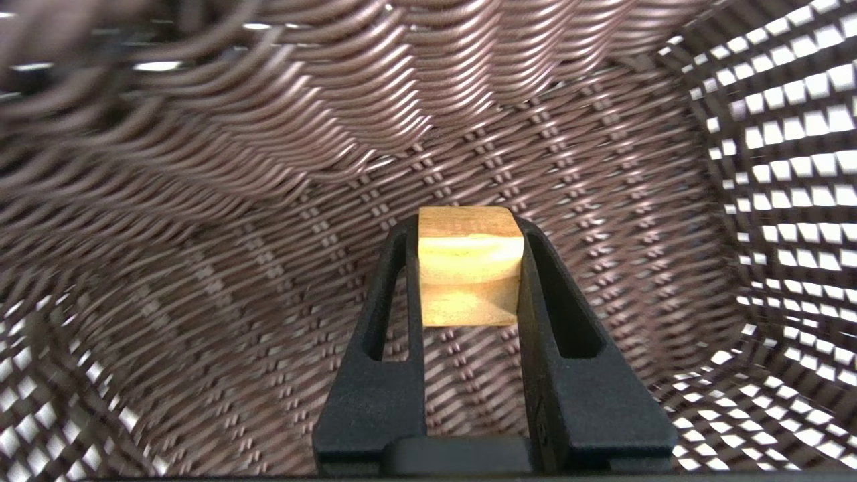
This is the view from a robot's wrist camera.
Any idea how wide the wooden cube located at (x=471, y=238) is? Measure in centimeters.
My estimate is 2.5 centimeters.
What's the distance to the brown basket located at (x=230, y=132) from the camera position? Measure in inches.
Close to 3.9 inches.
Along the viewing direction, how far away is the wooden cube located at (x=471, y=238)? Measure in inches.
Somewhere near 4.1 inches.
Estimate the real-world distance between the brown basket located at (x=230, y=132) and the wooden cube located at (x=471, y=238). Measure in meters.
About 0.061 meters.
